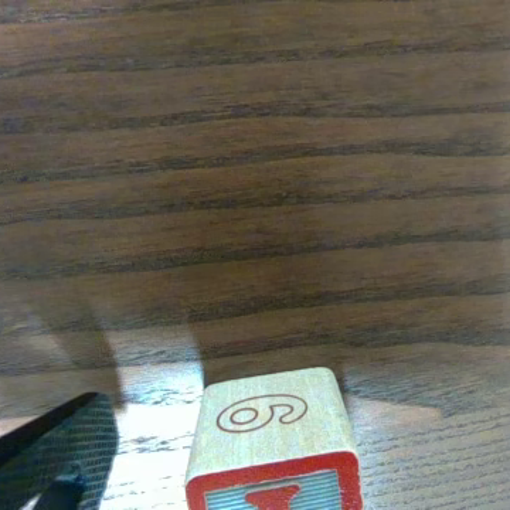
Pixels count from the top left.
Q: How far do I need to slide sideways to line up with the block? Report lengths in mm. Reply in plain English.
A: Roughly 8 millimetres left.
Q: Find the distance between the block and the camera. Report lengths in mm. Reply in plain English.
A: Roughly 78 millimetres.
